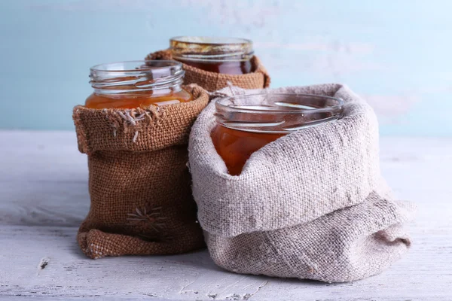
How far does the jar neck at x=137, y=78 extend at its longest?
A: 1.9 centimeters
B: 4.2 centimeters
C: 2.8 centimeters
D: 6.3 centimeters
-> D: 6.3 centimeters
What's the camera's distance to the glass jar at x=265, y=122?
A: 114.3 centimeters
B: 251.1 centimeters
C: 52.1 centimeters
D: 23.7 centimeters
-> C: 52.1 centimeters
The jar neck at x=137, y=78 is how far from the glass jar at x=265, y=122?
A: 1.4 centimeters
B: 5.1 centimeters
C: 9.6 centimeters
D: 2.7 centimeters
-> C: 9.6 centimeters
width check, the burlap pouch at x=302, y=199 vs 28 centimeters: is it wider
A: Yes
B: No
-> B: No
